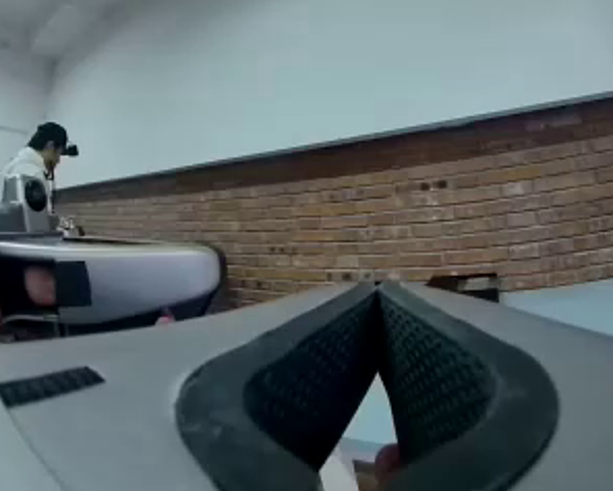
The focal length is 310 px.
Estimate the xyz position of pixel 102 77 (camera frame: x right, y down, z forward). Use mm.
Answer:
(-1939, -1327, 2425)

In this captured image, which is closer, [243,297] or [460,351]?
[460,351]

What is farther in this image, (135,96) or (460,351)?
(135,96)

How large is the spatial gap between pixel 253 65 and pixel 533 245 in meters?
1.523

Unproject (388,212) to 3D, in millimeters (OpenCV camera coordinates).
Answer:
(337, -128, 1285)

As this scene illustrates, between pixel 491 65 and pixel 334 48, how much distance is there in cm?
68.4

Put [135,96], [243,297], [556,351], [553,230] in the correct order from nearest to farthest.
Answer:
[556,351]
[553,230]
[243,297]
[135,96]

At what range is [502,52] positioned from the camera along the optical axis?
0.801m

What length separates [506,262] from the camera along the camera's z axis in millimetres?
1060

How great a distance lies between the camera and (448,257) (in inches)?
46.41

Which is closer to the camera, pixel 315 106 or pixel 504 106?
pixel 504 106

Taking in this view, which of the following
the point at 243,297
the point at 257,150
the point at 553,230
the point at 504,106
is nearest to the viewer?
the point at 504,106

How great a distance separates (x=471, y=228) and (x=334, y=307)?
3.872ft

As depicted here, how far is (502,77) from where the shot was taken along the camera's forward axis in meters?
0.824

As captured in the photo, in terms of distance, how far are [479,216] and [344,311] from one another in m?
1.176

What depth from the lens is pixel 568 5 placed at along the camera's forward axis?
2.023 ft

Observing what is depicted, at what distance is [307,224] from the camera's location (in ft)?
4.961

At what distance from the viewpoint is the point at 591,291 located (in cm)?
83.1

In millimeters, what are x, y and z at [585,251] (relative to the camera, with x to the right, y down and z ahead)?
(980, 105, 893)

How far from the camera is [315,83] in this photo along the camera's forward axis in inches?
48.69

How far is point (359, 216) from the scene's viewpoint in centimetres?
136.1

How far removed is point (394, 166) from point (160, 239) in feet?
5.509

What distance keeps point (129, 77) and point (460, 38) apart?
2402 mm
